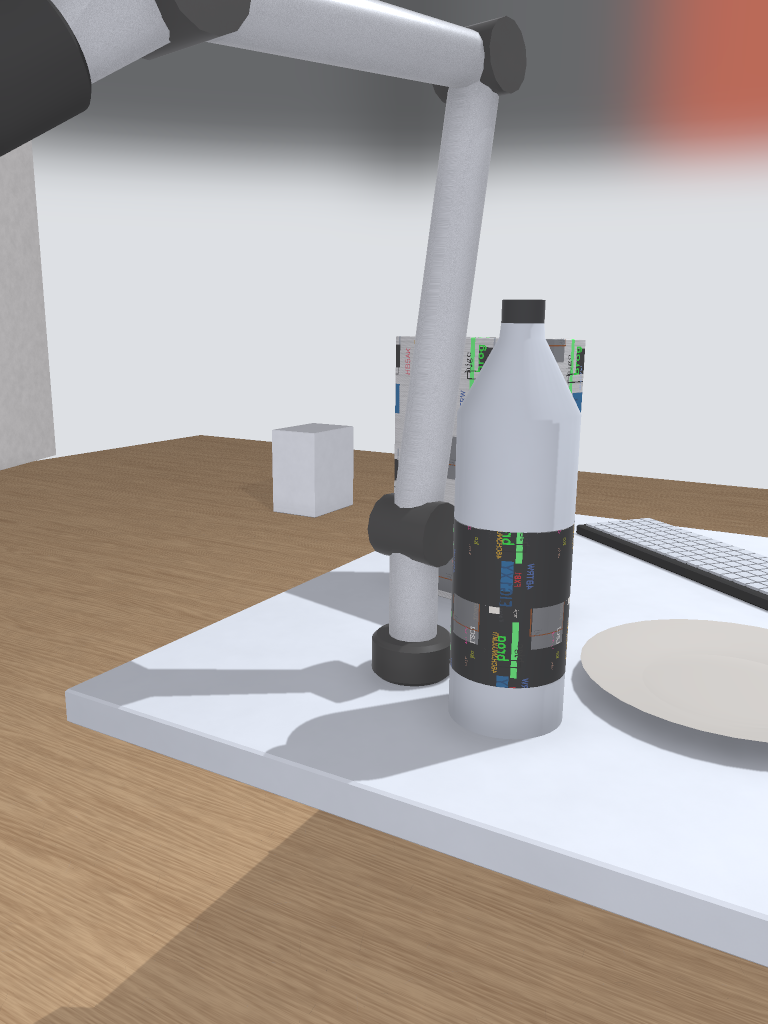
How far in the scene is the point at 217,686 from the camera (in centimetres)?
68.1

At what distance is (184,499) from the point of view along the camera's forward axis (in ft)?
14.73

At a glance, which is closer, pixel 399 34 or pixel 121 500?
pixel 399 34

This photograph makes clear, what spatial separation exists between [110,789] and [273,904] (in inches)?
20.05

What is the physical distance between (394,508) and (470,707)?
0.17m

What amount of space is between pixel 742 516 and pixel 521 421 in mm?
4069

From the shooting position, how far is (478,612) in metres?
0.59

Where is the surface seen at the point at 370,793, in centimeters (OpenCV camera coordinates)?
(-0.9, 18.3, 53.4)

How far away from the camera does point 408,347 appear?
0.89 meters

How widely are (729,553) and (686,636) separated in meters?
0.32

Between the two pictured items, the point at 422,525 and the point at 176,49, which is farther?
the point at 422,525

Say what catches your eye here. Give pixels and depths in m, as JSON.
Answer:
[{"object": "keyboard", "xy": [687, 556], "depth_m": 1.026}]

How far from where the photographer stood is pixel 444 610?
2.850ft

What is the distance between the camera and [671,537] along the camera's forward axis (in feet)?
3.65

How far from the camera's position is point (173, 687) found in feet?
2.23

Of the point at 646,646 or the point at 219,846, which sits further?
the point at 219,846

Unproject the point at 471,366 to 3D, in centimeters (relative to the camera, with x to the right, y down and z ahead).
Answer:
(8.9, -14.8, 83.5)

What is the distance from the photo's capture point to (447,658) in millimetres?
691
